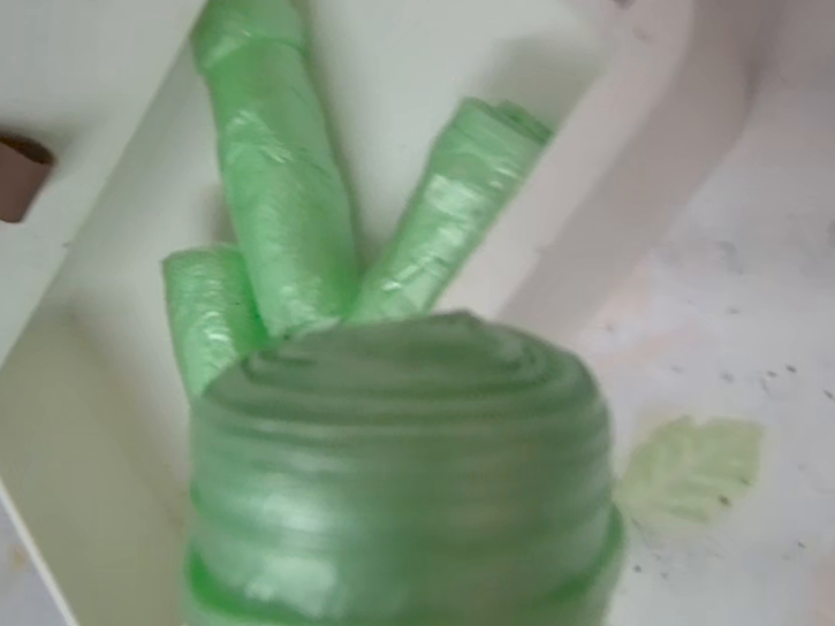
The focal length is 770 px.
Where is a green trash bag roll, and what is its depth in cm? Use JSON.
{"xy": [287, 193], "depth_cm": 24.0}
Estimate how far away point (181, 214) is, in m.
0.312
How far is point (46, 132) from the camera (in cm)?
21.1
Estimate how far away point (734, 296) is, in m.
0.217
